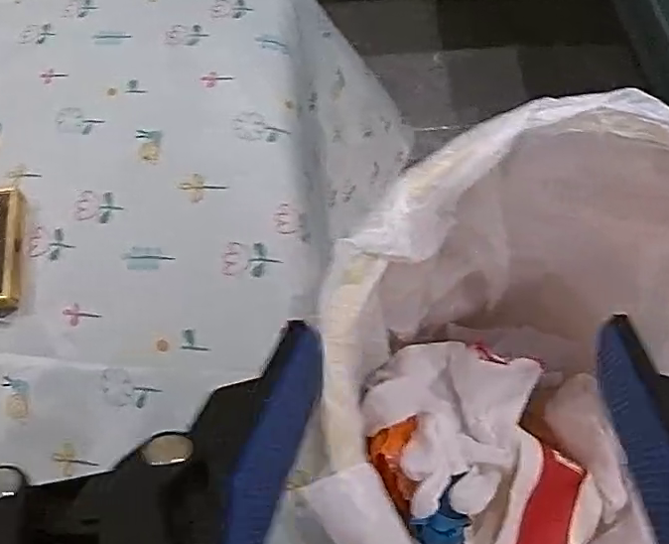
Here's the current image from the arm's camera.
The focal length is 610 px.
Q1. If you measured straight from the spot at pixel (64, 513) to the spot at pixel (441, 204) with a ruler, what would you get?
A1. 19.4 cm

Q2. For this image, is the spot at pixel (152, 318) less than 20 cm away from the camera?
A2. no

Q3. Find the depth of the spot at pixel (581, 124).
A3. 25.4 cm

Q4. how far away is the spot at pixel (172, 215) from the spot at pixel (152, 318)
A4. 4.7 cm

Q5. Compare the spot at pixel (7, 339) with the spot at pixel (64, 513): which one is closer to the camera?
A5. the spot at pixel (64, 513)

